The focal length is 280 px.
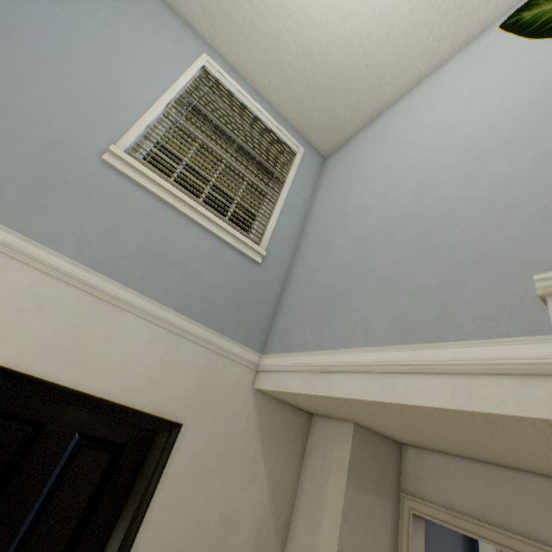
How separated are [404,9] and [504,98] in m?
1.19

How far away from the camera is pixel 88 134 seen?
179 cm

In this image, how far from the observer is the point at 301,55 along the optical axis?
2502mm

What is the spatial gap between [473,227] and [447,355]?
0.62m

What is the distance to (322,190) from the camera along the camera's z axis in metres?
2.89

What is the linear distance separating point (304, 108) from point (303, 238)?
1.41 meters

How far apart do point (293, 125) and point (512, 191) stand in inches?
95.2

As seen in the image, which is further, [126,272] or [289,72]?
[289,72]

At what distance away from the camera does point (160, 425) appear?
5.19ft

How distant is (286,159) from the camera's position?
2947 millimetres

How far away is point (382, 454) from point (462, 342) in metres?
1.42

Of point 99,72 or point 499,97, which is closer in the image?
point 499,97

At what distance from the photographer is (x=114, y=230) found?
1.73 meters

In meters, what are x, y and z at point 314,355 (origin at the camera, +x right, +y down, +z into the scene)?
(0.23, 0.48, 1.66)

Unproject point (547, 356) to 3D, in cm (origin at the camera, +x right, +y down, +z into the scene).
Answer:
(82, 24, 84)

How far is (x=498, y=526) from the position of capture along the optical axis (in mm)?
1558

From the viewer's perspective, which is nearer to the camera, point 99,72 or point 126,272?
point 126,272

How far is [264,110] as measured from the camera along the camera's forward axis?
113 inches

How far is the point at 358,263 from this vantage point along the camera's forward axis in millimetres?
1785

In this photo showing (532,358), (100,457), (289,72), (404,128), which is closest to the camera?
(532,358)

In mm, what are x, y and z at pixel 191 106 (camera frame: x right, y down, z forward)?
(-713, -1437, 2340)

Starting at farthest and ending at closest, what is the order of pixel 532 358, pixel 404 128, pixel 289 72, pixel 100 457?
pixel 289 72 > pixel 404 128 > pixel 100 457 > pixel 532 358

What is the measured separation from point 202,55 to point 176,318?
2428 mm
